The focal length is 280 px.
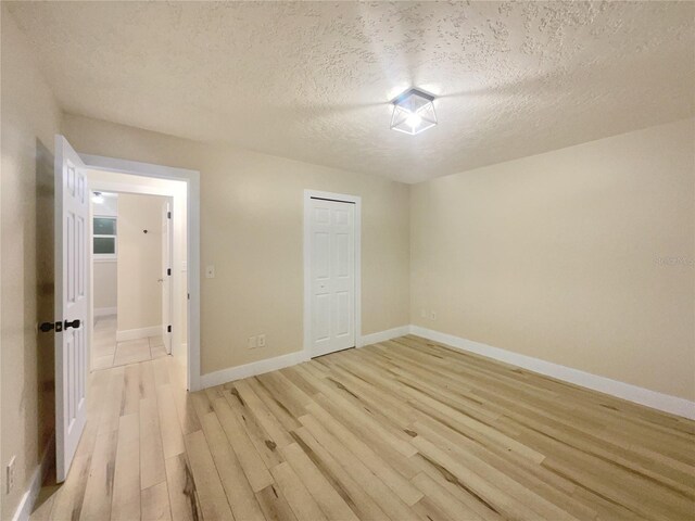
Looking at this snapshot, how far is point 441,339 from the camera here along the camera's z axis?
4.25 m

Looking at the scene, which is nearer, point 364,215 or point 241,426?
point 241,426

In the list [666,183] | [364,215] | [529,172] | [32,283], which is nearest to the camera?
[32,283]

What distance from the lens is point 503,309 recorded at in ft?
11.7

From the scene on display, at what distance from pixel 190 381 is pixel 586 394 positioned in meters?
3.88

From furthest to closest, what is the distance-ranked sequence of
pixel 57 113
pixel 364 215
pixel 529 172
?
pixel 364 215 → pixel 529 172 → pixel 57 113

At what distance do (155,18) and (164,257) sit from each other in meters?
3.53

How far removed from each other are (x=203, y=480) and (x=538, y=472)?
6.81 ft

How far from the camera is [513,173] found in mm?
3434

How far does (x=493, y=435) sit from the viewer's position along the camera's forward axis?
212 cm

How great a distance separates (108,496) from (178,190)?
10.6 ft

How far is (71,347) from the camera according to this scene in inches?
73.5

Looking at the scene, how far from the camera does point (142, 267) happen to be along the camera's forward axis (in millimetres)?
4570

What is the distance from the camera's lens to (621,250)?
8.81ft

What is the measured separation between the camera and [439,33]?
4.65 ft

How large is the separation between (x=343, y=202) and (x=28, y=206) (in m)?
2.96

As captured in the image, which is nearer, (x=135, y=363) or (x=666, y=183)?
(x=666, y=183)

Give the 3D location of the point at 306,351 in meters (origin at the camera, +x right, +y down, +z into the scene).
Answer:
(-0.52, 1.15, 3.56)

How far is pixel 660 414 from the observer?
2414 millimetres

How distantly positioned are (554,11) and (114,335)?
6.38 metres

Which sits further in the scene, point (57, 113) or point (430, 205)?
point (430, 205)

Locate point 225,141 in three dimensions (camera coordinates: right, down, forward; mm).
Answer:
(-1243, -1209, 2855)

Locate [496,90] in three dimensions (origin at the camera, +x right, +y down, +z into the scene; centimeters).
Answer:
(102, -117, 192)
